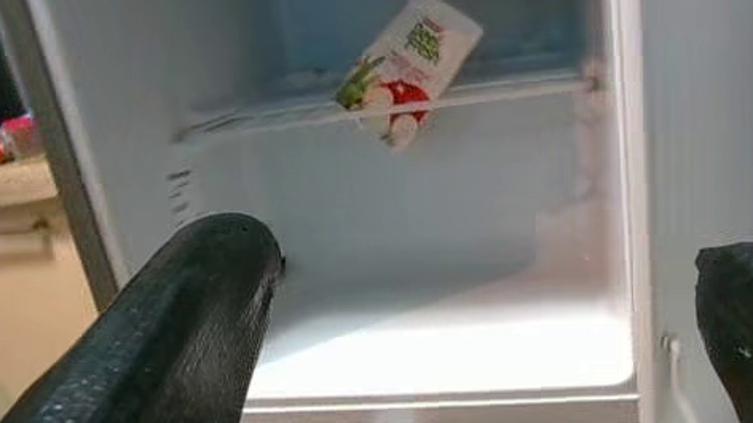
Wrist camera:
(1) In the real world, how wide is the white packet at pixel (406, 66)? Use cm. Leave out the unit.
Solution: 7.3
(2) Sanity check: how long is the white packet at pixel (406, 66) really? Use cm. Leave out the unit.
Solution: 11.2
